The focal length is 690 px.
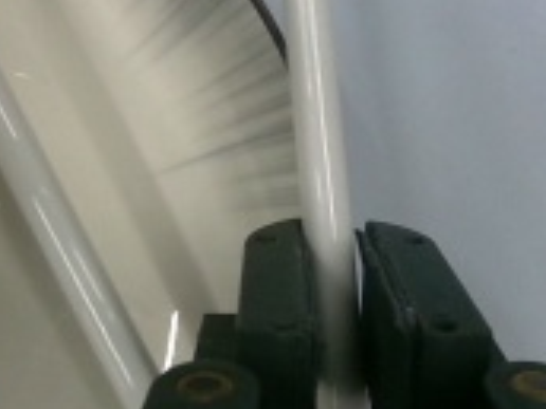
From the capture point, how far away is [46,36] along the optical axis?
11.4cm

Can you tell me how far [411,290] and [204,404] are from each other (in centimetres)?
2.9

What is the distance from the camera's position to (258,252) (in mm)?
89

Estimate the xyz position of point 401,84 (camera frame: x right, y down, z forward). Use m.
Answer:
(0.024, -0.023, 0.131)

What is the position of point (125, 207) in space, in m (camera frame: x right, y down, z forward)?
(-0.025, 0.001, 0.119)

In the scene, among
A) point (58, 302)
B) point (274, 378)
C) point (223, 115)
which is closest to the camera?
point (274, 378)

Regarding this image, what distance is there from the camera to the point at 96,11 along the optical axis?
11.2 cm

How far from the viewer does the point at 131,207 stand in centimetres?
11.9

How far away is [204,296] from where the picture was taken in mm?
118

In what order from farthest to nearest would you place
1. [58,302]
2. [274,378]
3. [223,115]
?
1. [58,302]
2. [223,115]
3. [274,378]

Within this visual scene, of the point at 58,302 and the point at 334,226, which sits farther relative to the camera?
the point at 58,302

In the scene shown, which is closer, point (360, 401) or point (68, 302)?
point (360, 401)

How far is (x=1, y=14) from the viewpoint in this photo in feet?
0.372

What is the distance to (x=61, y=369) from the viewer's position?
0.399ft

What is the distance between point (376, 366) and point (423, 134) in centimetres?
6.1

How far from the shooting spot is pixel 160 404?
6.4 cm

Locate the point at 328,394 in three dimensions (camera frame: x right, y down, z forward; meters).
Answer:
(0.007, 0.025, 0.090)

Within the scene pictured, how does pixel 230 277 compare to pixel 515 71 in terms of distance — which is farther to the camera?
pixel 515 71

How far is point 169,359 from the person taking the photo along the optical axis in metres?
0.119

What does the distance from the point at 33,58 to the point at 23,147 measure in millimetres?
15

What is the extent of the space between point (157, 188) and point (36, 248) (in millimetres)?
23

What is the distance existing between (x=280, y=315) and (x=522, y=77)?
0.278ft
